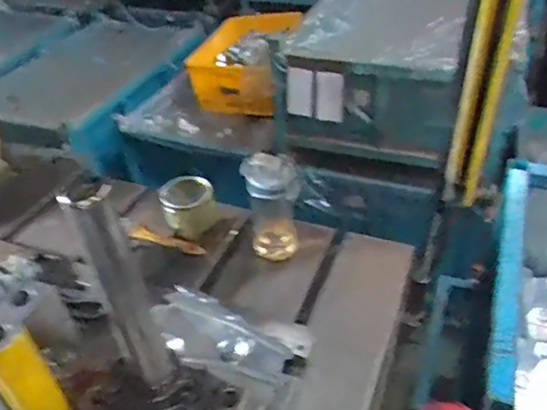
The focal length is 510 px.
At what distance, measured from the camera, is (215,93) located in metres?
2.076

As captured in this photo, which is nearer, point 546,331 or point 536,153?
point 546,331

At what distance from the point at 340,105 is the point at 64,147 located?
1.157 meters

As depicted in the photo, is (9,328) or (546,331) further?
(546,331)

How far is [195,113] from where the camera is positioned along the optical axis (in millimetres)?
2214

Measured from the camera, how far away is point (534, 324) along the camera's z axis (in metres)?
1.129

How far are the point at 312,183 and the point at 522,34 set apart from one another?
789mm

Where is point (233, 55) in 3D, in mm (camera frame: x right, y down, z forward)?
(-176, -662, 2265)

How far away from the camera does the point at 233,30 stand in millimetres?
2617

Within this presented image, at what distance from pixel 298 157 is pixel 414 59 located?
0.633 meters

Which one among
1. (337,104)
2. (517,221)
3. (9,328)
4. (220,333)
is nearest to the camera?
(9,328)

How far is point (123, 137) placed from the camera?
2.182m

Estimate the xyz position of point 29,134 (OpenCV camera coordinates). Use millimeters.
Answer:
(-857, -247, 1807)

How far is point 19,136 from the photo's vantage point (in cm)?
178.7

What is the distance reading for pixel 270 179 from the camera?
29.97 inches

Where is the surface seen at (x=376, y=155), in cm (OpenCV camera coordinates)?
(34.1, -16.4, 169.6)

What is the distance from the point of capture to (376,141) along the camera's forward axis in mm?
1646

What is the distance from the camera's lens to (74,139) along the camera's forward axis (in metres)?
2.279

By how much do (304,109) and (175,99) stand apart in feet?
2.399

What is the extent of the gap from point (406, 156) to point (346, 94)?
0.882ft

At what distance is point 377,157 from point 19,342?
55.78 inches

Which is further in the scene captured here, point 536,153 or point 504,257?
point 536,153

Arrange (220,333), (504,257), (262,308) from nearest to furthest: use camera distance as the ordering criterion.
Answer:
1. (220,333)
2. (262,308)
3. (504,257)
